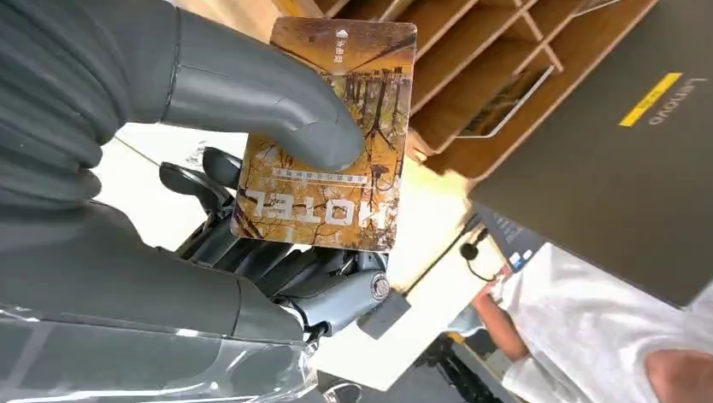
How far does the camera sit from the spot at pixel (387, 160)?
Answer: roughly 4.6 inches
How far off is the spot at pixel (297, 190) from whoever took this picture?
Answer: roughly 4.7 inches
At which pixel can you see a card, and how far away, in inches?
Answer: (382, 124), 4.7 inches
